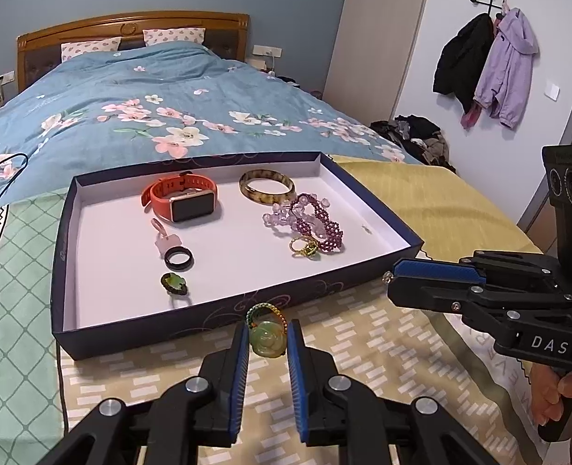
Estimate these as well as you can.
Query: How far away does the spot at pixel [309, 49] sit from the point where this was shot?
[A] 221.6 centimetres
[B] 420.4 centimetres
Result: [A] 221.6 centimetres
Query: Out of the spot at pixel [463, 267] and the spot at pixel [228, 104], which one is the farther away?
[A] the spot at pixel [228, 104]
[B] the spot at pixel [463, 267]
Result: [A] the spot at pixel [228, 104]
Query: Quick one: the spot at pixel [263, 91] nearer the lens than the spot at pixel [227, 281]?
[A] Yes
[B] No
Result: [B] No
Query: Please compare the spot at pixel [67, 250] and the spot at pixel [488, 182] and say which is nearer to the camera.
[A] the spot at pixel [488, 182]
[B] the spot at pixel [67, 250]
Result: [B] the spot at pixel [67, 250]
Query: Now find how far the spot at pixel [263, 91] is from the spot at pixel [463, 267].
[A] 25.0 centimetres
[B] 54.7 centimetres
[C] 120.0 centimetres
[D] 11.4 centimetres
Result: [C] 120.0 centimetres
